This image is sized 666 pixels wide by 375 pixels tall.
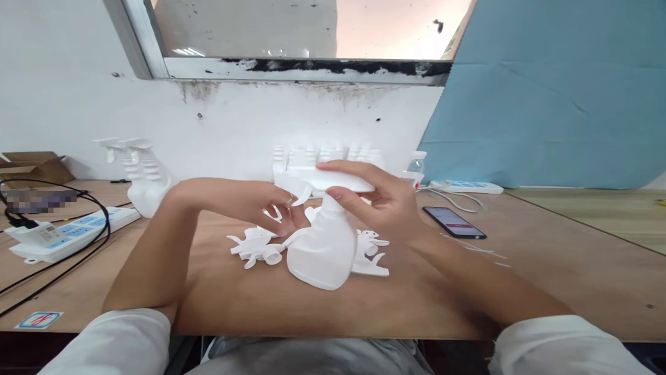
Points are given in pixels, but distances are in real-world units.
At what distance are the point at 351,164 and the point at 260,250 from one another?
0.29 m

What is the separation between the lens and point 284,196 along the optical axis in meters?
0.22

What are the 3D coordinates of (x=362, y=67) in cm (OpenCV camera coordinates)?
(7.8, -45.4, 62.0)

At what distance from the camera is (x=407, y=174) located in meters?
0.53

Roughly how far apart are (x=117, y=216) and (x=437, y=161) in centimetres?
102.6

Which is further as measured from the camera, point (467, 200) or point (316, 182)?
point (467, 200)

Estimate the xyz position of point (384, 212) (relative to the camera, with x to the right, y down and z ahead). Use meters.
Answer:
(0.046, 0.030, 0.187)

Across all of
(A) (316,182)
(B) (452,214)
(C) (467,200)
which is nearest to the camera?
(A) (316,182)

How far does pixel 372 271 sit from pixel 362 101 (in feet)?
2.00

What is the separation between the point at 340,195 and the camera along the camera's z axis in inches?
7.13

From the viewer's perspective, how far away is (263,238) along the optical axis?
386 mm

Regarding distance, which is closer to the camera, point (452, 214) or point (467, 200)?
point (452, 214)

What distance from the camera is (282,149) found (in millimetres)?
613

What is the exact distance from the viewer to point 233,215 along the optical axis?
7.31 inches

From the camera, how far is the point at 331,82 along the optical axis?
0.61m

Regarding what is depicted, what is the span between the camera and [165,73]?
53.1 cm

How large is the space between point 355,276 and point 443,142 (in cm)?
67.6

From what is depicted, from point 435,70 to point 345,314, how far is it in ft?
2.73

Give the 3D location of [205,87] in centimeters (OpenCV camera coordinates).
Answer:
(-37.1, -38.5, 53.8)

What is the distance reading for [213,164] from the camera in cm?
65.4

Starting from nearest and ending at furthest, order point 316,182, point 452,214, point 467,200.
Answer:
point 316,182, point 452,214, point 467,200

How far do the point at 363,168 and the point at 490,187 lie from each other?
2.781 feet
